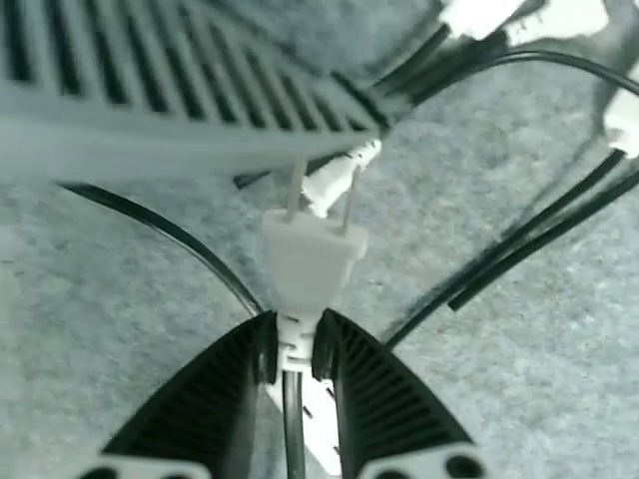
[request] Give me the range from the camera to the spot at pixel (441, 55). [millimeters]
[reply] ~186 millimeters
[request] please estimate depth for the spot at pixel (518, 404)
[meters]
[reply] ~0.208 meters
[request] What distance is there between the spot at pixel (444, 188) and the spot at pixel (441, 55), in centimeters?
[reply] ~5.4 centimeters
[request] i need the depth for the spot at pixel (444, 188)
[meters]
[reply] ~0.193 meters
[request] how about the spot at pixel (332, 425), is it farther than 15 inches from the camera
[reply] No
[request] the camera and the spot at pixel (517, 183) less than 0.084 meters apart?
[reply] No
